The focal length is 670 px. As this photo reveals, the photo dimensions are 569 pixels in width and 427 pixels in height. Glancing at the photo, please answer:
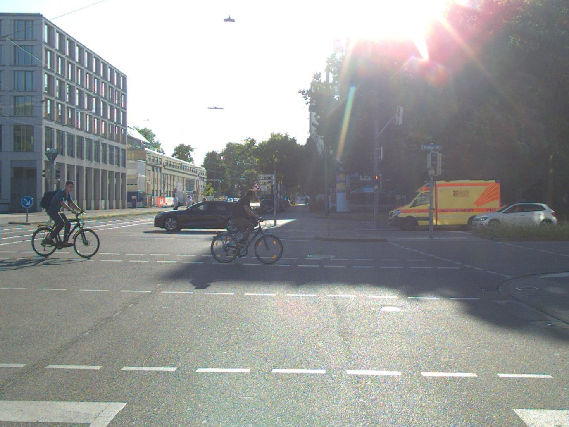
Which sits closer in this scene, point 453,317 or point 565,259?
point 453,317

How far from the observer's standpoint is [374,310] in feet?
32.2

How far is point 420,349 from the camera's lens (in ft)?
23.6

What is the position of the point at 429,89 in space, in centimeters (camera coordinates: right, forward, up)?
(1014, 4604, 823)

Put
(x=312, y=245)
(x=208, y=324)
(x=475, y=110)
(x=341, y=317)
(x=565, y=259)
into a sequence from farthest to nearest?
(x=475, y=110), (x=312, y=245), (x=565, y=259), (x=341, y=317), (x=208, y=324)

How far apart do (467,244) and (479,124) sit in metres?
20.4

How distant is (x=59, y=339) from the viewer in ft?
25.1

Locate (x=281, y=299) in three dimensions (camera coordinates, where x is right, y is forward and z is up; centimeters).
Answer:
(-5, 1074, -131)

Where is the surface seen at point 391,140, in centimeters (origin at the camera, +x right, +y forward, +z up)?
(714, 4406, 461)

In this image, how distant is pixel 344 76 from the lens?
49876mm

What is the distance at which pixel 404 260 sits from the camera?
1767cm

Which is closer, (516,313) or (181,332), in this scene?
(181,332)

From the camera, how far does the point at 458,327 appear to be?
8642mm

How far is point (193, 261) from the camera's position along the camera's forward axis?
55.1 ft

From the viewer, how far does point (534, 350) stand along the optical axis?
7206 millimetres

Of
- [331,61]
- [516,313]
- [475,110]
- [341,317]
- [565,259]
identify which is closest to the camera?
[341,317]

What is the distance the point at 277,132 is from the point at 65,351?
72.0 m

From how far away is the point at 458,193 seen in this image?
121 ft

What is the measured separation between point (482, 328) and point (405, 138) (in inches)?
1417

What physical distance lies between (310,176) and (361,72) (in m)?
24.8

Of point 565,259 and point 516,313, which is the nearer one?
point 516,313

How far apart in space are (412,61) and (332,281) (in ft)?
114

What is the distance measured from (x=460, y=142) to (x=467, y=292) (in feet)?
105
